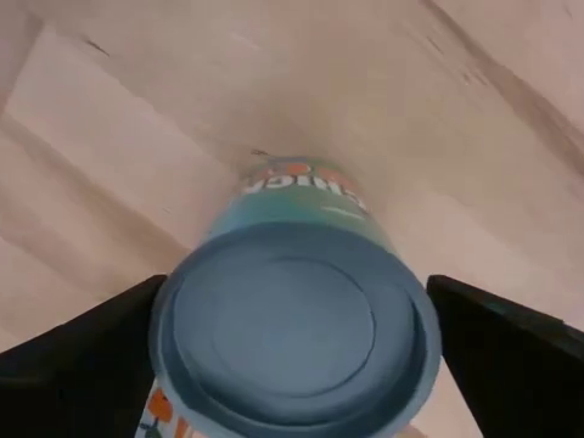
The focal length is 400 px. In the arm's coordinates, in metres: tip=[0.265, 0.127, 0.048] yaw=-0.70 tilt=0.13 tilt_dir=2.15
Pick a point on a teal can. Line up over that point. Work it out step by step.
Teal can: at (301, 321)
Spot straight below the gripper: (305, 288)
Error right in the image ~ 0.000 m
Error up in the image ~ 0.001 m
Image right, in the arm's axes = (cos(yaw), sin(yaw)) = (cos(-0.70), sin(-0.70)) = (0.765, -0.644)
Image up, in the arm's axes = (-sin(yaw), cos(yaw)) = (0.644, 0.765)
Move = error right * image right + error up * image up = 0.000 * (0.765, -0.644) + 0.001 * (0.644, 0.765) = (0.001, 0.001) m
New position = tip + move = (0.265, 0.127) + (0.001, 0.001) = (0.266, 0.128) m
Distance to move = sqrt(0.001**2 + 0.001**2) = 0.001 m
Already lined up (within 0.02 m)? 0.001 < 0.02, so yes
